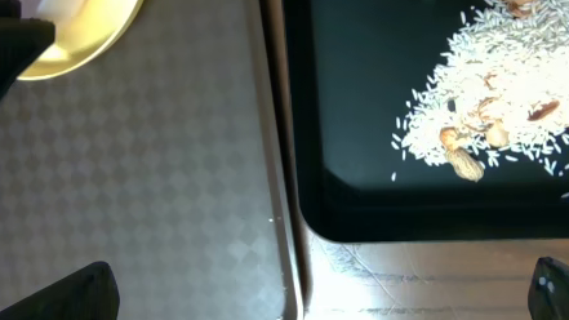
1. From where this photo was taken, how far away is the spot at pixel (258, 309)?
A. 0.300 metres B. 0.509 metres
A
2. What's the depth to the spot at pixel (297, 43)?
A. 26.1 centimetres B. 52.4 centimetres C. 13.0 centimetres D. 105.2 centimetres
A
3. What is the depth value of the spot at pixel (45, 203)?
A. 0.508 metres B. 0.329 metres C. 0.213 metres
B
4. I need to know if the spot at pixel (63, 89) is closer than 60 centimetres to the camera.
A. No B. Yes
B
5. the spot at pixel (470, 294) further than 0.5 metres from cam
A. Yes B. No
B
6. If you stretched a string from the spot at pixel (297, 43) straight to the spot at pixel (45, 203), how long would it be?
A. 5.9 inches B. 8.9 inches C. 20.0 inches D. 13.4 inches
B
